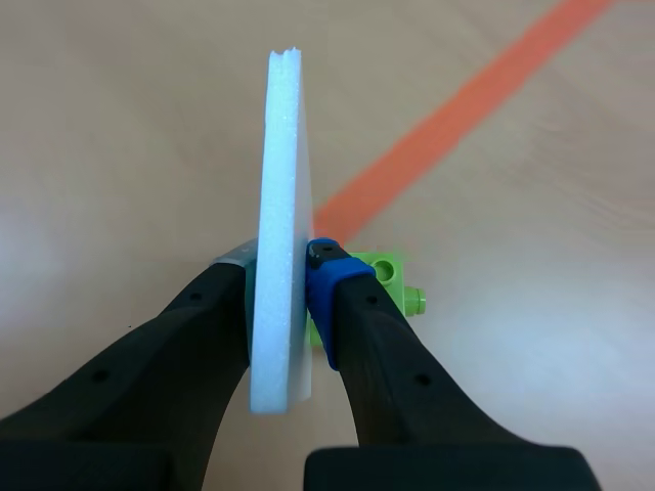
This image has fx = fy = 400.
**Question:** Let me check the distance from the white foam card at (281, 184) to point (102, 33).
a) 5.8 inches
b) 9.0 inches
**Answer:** b) 9.0 inches

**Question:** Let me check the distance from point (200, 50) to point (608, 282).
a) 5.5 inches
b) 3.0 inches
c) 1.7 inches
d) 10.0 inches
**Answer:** d) 10.0 inches

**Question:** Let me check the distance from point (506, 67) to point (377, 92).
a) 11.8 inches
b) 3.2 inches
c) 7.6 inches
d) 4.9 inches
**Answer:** b) 3.2 inches

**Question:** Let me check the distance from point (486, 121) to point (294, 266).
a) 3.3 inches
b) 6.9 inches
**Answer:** b) 6.9 inches

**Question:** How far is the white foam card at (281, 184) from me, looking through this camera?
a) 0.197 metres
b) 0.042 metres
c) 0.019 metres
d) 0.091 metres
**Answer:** d) 0.091 metres

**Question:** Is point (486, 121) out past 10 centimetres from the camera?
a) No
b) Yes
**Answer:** b) Yes

